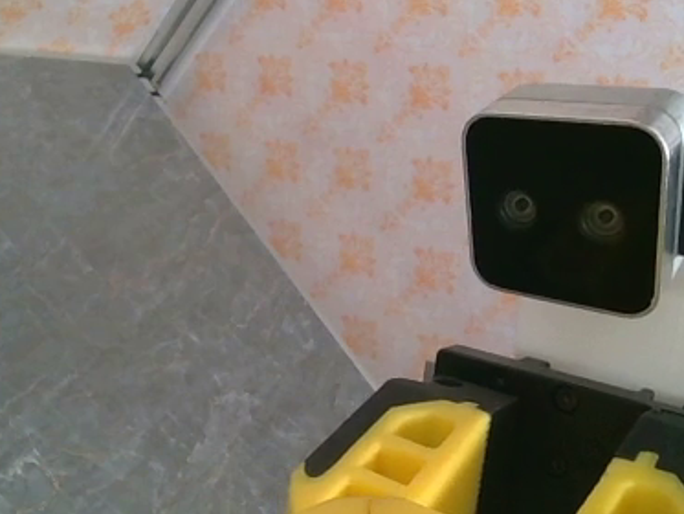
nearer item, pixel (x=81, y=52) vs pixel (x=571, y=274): pixel (x=571, y=274)
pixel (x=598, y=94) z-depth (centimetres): 14.6
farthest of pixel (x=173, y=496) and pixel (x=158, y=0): pixel (x=158, y=0)
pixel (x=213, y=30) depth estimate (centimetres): 85.3
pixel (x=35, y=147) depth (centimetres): 63.4
